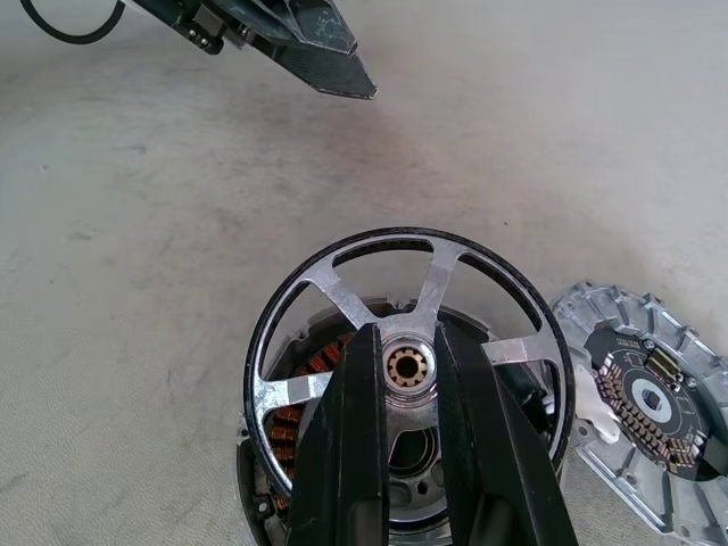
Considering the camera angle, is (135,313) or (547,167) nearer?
(135,313)

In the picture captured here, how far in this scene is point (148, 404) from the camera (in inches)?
5.89

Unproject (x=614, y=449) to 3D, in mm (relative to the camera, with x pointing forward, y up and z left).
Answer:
(123, -50, -71)

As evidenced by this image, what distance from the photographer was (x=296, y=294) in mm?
111

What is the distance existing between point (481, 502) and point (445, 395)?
23mm

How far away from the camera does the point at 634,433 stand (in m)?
0.134

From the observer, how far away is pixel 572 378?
0.335 ft

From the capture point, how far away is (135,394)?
0.151 metres

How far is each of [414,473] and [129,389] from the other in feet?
0.347

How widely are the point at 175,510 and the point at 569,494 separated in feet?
0.396

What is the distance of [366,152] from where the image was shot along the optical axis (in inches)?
9.07

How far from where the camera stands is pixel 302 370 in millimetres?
118

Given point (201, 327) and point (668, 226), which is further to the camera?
point (668, 226)

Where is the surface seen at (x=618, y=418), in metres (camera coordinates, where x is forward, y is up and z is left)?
(0.136, -0.045, -0.079)

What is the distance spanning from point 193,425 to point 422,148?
0.556 ft

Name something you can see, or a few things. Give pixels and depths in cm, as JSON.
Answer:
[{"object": "pale grey slotted metal lid", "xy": [648, 398], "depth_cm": 14.4}]

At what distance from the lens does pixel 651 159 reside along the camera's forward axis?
239 millimetres

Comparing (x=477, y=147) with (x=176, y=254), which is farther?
(x=477, y=147)
